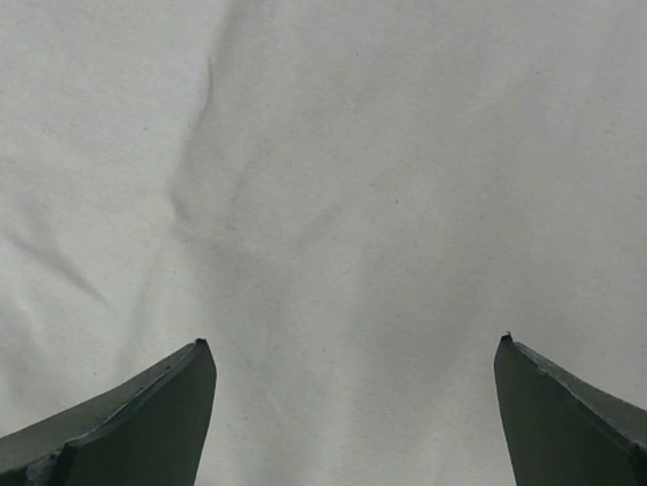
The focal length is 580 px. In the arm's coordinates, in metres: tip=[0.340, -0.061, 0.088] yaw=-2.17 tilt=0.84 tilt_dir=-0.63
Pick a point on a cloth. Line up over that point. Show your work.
Cloth: at (344, 171)
Where the gripper would land: (349, 323)
Error right in the picture ≈ -0.002 m
Error up in the picture ≈ 0.059 m
Picture right, in the arm's axes = (cos(yaw), sin(yaw)) = (cos(-2.17), sin(-2.17)) = (-0.564, -0.826)
Picture up, in the arm's axes = (-sin(yaw), cos(yaw)) = (0.826, -0.564)
Move = error right * picture right + error up * picture up = -0.002 * (-0.564, -0.826) + 0.059 * (0.826, -0.564) = (0.050, -0.032) m
Target = tip + move = (0.340, -0.061) + (0.050, -0.032) = (0.390, -0.093) m
Distance to move = sqrt(0.050^2 + (-0.032)^2) = 0.059 m
Lined up to begin with (within 0.02 m)? 0.059 >= 0.02, so no
